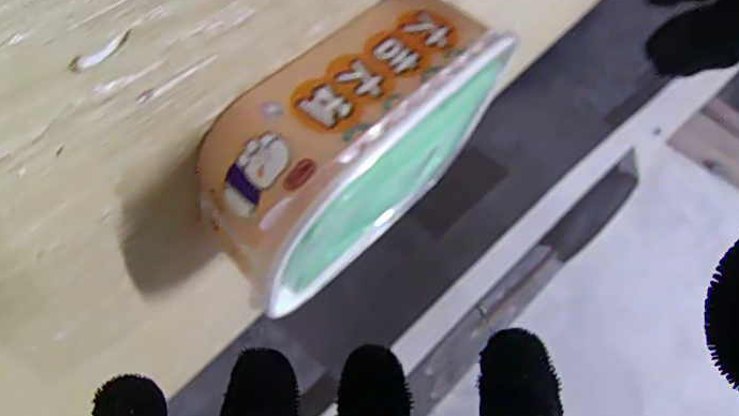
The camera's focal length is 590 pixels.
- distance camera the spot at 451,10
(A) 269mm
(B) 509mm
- A
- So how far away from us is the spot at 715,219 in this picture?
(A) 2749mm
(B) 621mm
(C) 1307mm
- B
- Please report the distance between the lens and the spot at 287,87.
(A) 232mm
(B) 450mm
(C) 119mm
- A
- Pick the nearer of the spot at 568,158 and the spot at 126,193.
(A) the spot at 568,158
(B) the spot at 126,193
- B
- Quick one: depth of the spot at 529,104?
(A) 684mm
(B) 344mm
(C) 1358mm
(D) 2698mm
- A
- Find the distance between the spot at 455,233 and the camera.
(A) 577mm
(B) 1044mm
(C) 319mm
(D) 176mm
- A
